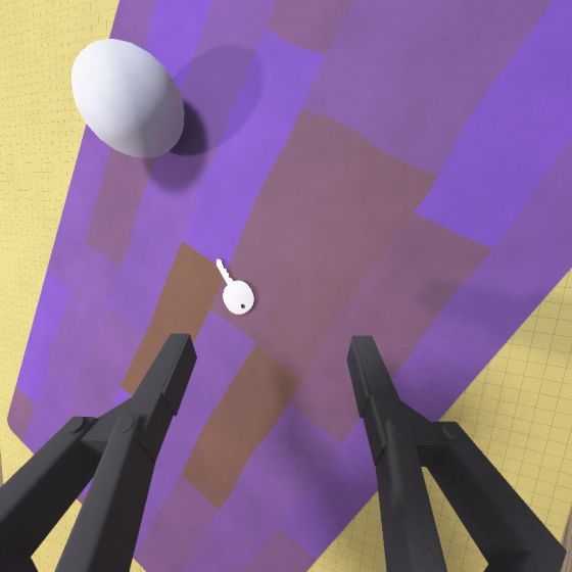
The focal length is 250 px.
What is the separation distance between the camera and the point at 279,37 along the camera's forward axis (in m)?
0.17

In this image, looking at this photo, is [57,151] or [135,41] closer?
[135,41]

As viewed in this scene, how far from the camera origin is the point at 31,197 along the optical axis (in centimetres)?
27.1

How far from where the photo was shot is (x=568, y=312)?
145 mm

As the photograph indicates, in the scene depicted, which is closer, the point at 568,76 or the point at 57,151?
the point at 568,76

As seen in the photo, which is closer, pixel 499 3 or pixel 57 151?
pixel 499 3

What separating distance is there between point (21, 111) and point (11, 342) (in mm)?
264

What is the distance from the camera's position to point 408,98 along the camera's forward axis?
6.15 inches

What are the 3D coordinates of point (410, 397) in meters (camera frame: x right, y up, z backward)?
(0.087, -0.078, -0.176)

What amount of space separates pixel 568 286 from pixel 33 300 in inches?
18.73

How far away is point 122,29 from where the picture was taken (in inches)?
8.36

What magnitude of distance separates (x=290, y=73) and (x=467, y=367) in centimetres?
23.2

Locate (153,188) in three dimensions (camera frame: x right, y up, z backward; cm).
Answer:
(-11.6, 8.6, -22.1)

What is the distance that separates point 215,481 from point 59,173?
34.0 centimetres

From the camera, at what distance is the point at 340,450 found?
19.6cm

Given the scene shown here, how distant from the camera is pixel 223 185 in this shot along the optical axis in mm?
201

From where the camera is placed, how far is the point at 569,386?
0.488ft
